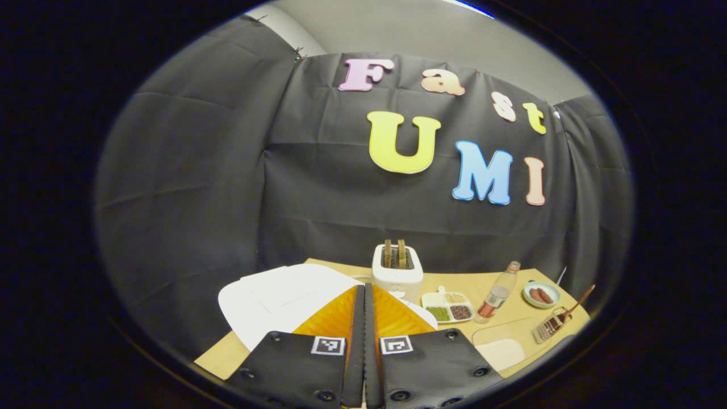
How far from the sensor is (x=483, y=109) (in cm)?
67.6

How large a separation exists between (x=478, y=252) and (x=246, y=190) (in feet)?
3.933

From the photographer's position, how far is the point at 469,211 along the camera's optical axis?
75.3cm

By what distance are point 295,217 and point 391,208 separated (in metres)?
0.452

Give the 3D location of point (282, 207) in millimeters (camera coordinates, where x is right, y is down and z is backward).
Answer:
(-408, -2, -825)

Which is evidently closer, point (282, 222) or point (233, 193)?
point (233, 193)

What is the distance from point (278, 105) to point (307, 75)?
303mm

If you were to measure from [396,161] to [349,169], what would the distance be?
0.716 feet

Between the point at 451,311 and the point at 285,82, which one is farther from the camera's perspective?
the point at 285,82

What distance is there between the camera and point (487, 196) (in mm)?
735

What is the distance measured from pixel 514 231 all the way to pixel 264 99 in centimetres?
157.1

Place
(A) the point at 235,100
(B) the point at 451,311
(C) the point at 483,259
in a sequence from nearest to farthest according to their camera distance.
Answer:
(B) the point at 451,311 → (A) the point at 235,100 → (C) the point at 483,259

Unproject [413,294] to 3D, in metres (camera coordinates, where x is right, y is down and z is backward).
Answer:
(0.123, 0.254, -0.405)

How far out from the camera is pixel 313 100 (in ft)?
2.635

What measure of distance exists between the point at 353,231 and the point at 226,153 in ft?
2.354

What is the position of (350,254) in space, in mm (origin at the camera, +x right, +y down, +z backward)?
(-73, 251, -827)

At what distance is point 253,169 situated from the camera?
2.534 ft

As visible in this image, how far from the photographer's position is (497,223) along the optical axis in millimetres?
732

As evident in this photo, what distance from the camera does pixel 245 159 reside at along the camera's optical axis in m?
0.706

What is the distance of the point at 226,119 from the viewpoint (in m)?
0.529

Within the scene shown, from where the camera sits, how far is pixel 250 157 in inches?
28.88

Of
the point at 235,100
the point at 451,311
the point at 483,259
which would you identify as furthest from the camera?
the point at 483,259
